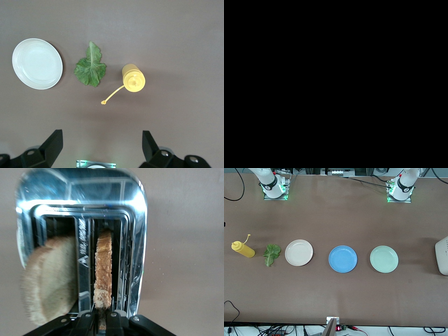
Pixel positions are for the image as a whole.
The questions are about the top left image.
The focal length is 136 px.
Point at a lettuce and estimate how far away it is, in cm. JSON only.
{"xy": [90, 68], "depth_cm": 52.3}
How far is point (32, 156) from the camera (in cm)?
10.0
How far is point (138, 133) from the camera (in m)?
0.613
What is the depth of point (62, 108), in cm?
59.5
